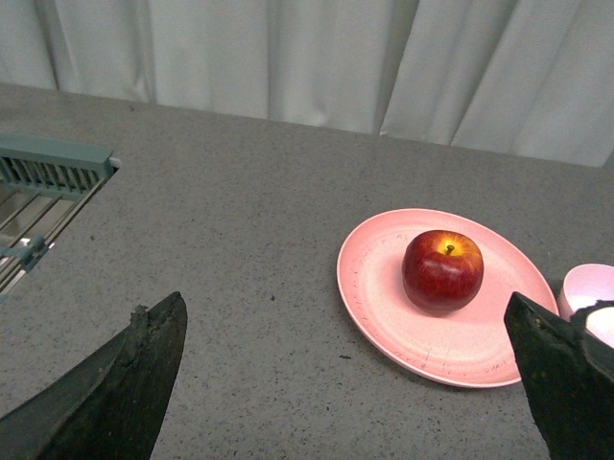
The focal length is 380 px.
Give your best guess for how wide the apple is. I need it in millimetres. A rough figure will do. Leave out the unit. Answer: 74
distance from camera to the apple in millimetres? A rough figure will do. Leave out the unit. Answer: 352
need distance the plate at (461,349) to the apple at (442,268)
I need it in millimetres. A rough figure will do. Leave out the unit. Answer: 86
